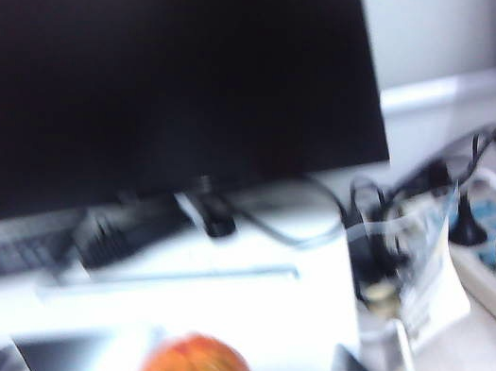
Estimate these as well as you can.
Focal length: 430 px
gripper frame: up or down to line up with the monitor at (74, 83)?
Down.

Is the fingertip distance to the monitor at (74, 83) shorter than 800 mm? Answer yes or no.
Yes.

